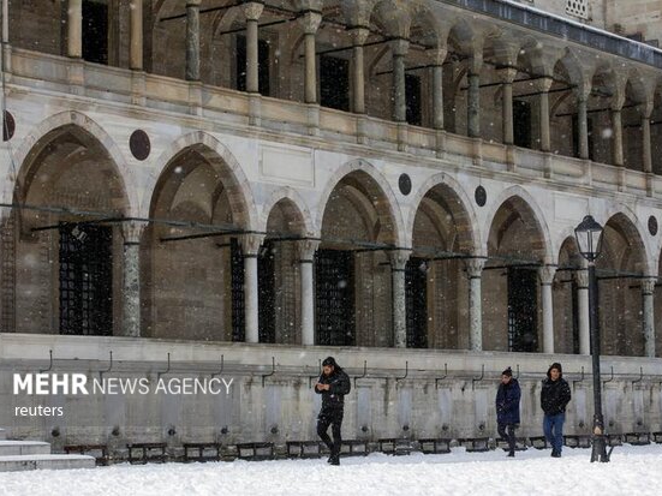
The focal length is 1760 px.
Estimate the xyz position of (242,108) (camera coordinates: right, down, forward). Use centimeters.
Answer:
(-179, -280, 3536)

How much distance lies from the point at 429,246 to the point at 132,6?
13321mm

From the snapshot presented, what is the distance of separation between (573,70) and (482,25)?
4335mm

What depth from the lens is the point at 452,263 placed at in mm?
45131

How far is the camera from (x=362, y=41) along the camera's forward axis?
38.3m

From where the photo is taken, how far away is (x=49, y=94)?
31.2 metres

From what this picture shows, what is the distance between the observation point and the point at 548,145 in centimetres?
4358

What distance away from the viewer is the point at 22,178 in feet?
112

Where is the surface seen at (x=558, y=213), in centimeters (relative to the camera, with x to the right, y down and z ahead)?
(568, -87, 4395)

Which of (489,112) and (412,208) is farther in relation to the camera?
(489,112)

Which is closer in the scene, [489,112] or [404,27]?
[404,27]

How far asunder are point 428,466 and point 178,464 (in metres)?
4.72

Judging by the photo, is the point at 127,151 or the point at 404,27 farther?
the point at 404,27

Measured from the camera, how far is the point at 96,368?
3047cm

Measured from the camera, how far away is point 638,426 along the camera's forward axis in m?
44.3

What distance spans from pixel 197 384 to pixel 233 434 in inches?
52.5

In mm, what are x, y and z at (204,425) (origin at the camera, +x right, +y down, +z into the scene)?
(-2332, 3287, 32552)

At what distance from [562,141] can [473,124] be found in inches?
342

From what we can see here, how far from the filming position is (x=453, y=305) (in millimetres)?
44694

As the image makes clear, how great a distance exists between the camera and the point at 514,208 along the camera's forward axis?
43.2 metres

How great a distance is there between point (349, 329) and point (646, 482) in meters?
20.7

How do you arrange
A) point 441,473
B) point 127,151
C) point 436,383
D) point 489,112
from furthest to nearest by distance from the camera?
point 489,112, point 436,383, point 127,151, point 441,473

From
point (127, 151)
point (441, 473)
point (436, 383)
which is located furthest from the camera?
point (436, 383)
